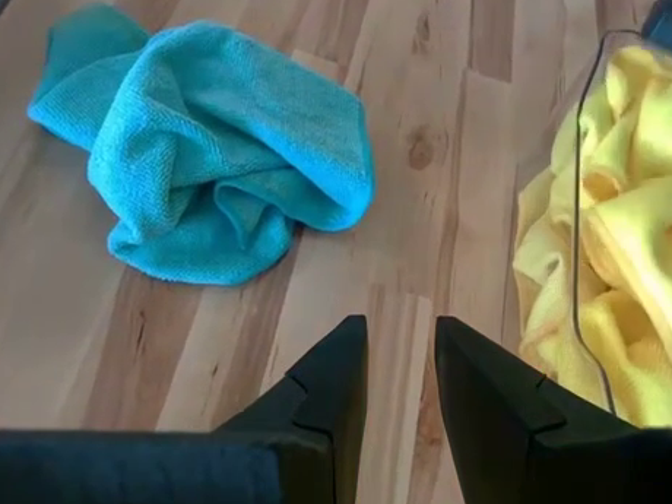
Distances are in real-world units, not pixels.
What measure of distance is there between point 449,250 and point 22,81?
0.931ft

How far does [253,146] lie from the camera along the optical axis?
0.864 ft

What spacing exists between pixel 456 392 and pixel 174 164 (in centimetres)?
20.2

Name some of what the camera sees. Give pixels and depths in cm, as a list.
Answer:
- crumpled teal towel (208, 154): 24.8 cm

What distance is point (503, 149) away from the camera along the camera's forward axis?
354mm

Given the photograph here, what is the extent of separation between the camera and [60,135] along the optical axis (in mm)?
266

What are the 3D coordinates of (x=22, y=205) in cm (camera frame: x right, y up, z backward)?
(-17.0, 2.5, -26.6)

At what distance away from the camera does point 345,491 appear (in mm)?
64

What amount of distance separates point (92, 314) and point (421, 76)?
283 millimetres

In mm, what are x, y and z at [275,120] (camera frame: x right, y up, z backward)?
(-33, 73, -267)

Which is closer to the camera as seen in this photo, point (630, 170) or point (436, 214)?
point (630, 170)

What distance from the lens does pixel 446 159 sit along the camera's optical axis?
33.9 cm

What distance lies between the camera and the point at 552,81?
39.9 centimetres

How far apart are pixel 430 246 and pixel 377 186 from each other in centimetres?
5.3

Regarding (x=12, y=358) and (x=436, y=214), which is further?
(x=436, y=214)

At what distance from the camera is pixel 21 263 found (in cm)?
25.4

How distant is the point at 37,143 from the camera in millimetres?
283
